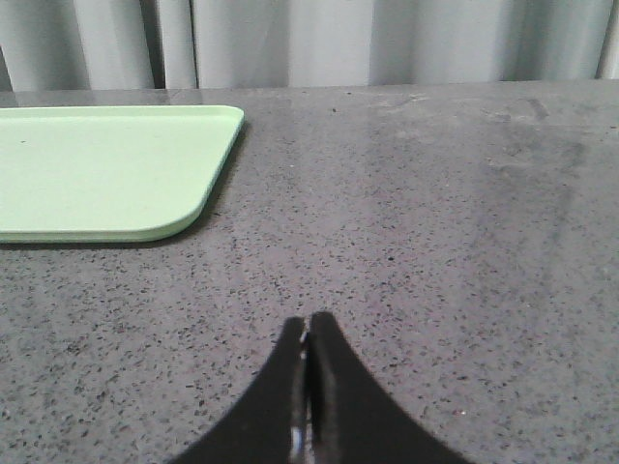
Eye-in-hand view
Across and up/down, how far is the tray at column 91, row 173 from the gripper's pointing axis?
Shift 17.8 cm left and 2.9 cm down.
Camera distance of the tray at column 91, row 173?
About 38.5 cm from the camera.
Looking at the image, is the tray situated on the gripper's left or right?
From what I can see, left.
